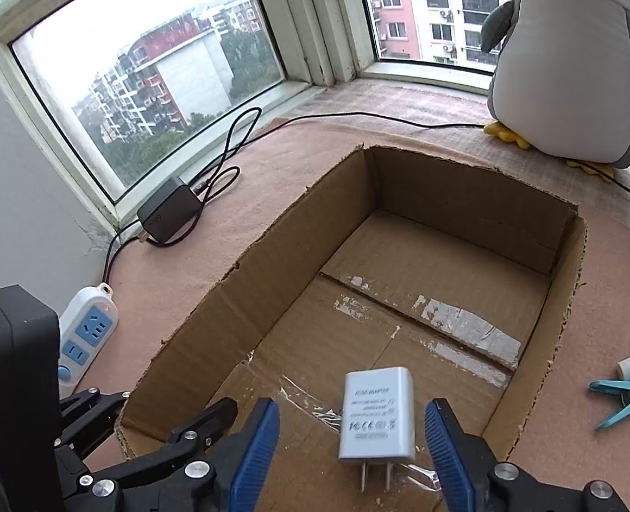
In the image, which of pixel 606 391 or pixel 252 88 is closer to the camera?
pixel 606 391

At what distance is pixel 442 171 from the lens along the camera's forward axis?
0.707 ft

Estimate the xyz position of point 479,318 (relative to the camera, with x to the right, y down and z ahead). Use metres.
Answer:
(0.103, 0.036, 0.189)

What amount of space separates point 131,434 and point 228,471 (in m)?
0.131

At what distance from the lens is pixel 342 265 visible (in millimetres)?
248

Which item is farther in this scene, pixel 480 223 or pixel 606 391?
pixel 480 223

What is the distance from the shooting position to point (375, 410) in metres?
0.143

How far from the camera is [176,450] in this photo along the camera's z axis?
13.3 centimetres

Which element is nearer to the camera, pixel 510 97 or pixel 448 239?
pixel 448 239

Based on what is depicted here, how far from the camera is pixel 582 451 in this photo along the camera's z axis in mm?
119

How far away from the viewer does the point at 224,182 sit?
0.403m

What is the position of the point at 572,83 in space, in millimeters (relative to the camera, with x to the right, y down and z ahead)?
(226, -179, 215)

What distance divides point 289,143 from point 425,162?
0.791 feet

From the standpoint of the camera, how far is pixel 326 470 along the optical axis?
0.156m

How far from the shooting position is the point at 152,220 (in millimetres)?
341

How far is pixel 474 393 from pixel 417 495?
66mm

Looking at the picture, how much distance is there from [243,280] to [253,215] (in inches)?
5.65
